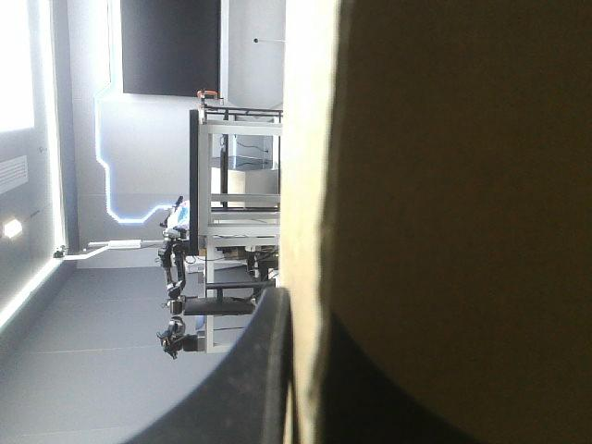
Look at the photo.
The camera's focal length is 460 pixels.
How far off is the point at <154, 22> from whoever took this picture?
14.3 feet
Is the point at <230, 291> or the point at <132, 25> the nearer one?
The point at <230, 291>
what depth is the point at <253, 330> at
0.3 feet
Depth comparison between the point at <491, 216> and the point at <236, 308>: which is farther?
The point at <236, 308>
